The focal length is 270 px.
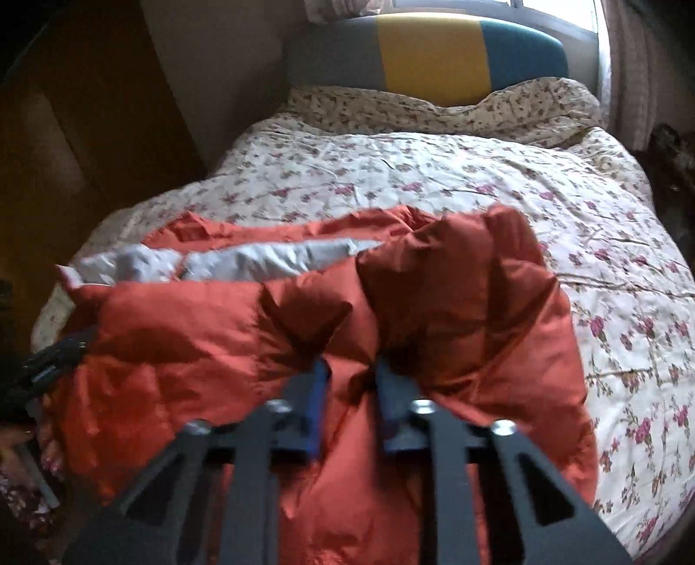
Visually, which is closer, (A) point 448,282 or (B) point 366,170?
(A) point 448,282

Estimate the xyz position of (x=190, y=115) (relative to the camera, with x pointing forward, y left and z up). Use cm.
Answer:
(124.6, 102.7, 115.5)

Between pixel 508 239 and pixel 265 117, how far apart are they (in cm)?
158.1

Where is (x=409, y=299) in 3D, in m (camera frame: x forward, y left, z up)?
(0.109, -0.026, -0.003)

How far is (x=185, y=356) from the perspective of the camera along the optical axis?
0.11 metres

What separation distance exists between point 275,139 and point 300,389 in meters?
0.78

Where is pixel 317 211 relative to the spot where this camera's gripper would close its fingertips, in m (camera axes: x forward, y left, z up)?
(0.212, 0.039, 0.141)

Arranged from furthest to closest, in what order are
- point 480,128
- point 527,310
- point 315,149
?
point 480,128 > point 315,149 > point 527,310

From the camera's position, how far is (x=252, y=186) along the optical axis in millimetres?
420

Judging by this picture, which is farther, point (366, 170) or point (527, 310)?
point (366, 170)

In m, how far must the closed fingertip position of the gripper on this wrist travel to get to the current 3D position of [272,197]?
0.33

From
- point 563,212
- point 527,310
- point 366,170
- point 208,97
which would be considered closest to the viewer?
point 527,310

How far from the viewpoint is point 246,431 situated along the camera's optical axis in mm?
61

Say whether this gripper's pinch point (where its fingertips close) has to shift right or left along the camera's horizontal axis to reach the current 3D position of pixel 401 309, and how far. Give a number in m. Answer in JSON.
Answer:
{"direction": "right", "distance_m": 0.022}

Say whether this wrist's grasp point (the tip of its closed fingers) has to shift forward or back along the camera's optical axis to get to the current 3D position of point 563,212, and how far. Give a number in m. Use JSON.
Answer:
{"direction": "forward", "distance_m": 0.129}

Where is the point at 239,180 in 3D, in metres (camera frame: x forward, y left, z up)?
(0.448, 0.202, 0.210)

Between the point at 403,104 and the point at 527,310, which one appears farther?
the point at 403,104

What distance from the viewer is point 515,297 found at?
0.10m

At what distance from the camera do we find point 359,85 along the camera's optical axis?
2.473 ft

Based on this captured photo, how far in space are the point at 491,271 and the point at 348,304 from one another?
0.06 metres

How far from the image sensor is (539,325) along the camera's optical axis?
0.10 metres

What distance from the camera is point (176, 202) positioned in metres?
0.47

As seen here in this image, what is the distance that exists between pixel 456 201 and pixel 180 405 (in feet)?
1.13

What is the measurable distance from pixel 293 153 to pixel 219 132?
46.67 inches

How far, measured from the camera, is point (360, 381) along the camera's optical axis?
4.23 inches

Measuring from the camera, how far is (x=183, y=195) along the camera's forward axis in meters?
0.48

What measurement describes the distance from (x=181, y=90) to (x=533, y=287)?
1.97 m
